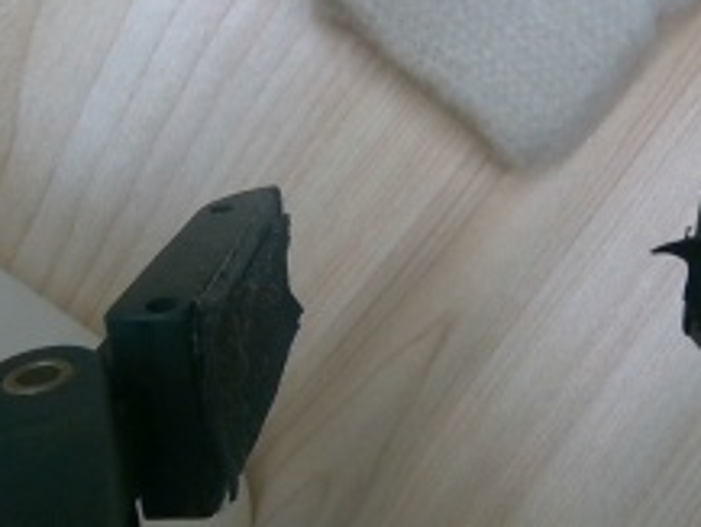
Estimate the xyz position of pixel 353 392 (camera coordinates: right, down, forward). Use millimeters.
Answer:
(1, 32, 177)

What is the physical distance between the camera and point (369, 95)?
17.9 centimetres

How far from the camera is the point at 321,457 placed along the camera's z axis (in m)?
0.177

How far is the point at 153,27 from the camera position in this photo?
0.184 m

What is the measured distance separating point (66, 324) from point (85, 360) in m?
0.099

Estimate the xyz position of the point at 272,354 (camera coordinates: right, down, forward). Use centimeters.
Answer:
(-1.0, 1.3, 10.0)

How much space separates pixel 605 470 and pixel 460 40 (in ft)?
0.369

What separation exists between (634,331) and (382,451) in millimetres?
71

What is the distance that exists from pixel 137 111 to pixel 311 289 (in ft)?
0.205

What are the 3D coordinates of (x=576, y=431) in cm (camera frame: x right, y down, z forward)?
(5.7, 4.3, 17.2)

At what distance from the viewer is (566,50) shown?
163mm

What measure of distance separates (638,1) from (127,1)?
0.128 meters

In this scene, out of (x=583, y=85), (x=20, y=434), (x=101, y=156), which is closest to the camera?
(x=20, y=434)

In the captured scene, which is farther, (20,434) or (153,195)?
(153,195)

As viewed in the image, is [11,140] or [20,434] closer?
[20,434]

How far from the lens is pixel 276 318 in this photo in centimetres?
10.3

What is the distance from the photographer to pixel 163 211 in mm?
182

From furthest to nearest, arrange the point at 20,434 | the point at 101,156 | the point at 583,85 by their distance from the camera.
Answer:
the point at 101,156 → the point at 583,85 → the point at 20,434

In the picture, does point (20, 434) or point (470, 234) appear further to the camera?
point (470, 234)

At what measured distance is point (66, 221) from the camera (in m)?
0.183

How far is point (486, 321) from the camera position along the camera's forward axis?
0.574ft

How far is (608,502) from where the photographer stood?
171mm
